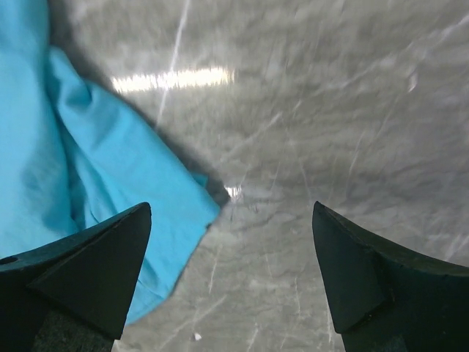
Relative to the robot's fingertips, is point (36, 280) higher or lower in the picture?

Point (36, 280) is lower in the picture.

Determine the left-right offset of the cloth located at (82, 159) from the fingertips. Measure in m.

0.120 m left, more or less.

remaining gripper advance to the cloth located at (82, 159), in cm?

7.2 cm in the pointing direction.

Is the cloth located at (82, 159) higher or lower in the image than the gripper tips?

The cloth located at (82, 159) is higher in the image.

